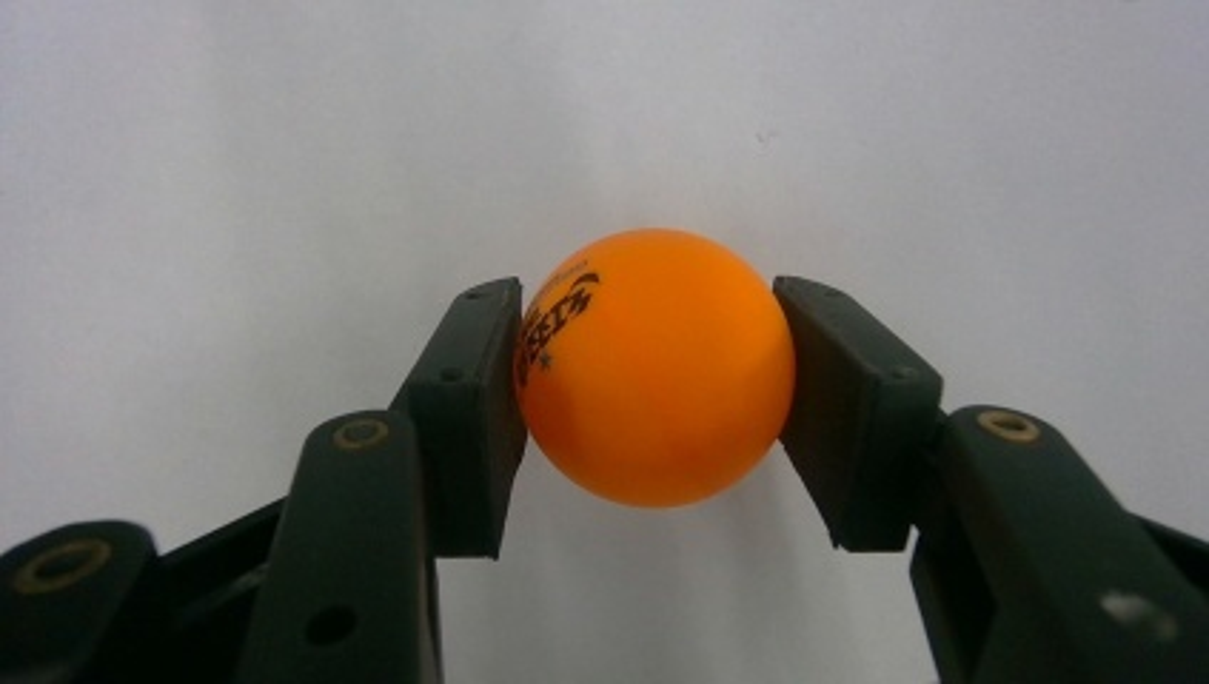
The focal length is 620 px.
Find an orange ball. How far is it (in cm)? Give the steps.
Pixel: (657, 343)
Edges: (530, 430), (778, 306)
Size in the image = √((778 − 530)² + (430 − 306)²) = 277 px
Real size ≈ 3.9 cm
Depth = focal length × real size / size in the image = 620 × 3.9 / 277 = 8.7 cm
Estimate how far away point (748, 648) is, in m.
0.13
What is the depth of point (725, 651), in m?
0.13
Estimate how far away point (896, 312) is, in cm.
13.1
